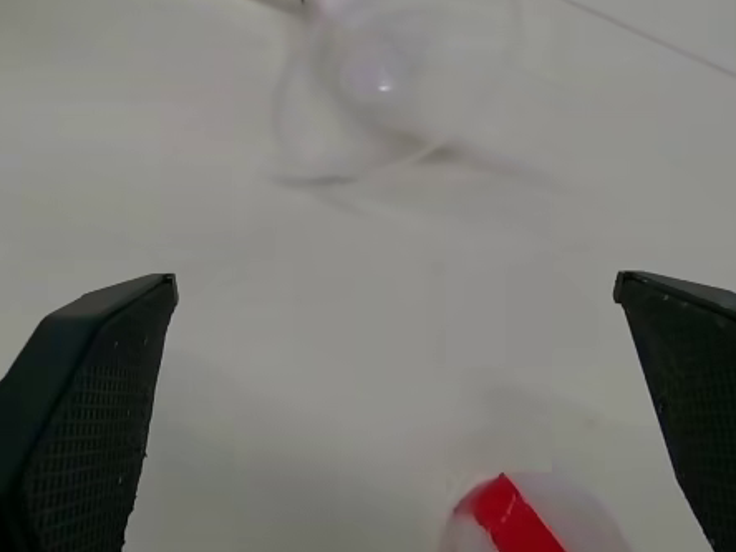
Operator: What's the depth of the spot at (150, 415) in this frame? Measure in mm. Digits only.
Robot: 90
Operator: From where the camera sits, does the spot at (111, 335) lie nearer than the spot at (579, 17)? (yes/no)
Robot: yes
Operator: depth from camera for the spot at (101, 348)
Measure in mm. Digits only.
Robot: 72
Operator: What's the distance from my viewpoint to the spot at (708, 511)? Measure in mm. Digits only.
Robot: 83
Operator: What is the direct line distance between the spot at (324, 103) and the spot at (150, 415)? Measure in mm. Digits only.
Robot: 149
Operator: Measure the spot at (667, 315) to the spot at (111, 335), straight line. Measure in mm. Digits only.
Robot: 72
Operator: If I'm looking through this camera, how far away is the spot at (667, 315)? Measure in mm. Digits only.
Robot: 91
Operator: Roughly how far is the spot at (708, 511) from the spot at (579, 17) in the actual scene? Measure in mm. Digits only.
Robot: 271
